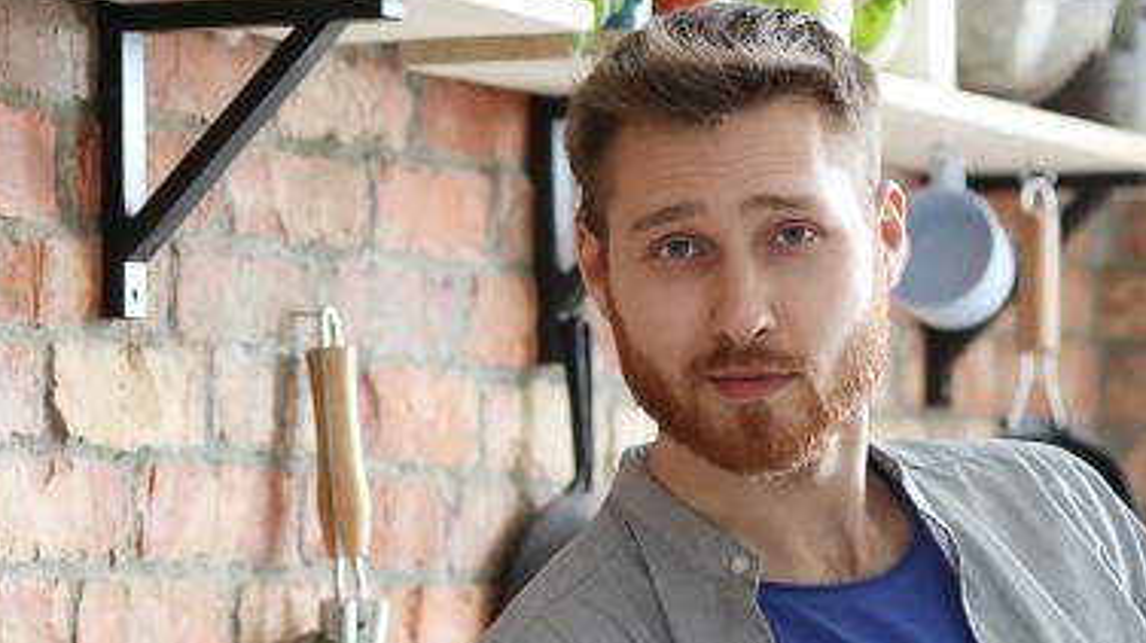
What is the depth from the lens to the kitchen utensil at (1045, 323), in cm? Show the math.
Edges: (1049, 177), (1133, 510)
Physical size across the line of sight ≈ 30.9 cm
Size in the image = √((1133 - 1049)² + (510 - 177)²) = 343 px
Focal length ≈ 3960 px
Distance = focal length × physical size / size in the image = 3960 × 30.9 / 343 = 356.7 cm
